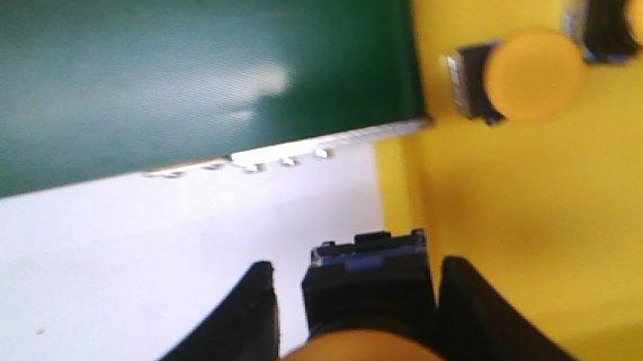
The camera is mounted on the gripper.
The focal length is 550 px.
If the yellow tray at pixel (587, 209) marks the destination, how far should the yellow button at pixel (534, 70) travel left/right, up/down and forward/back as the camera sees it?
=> Right 5.6cm, down 6.3cm, forward 8.6cm
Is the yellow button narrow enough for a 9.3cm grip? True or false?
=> True
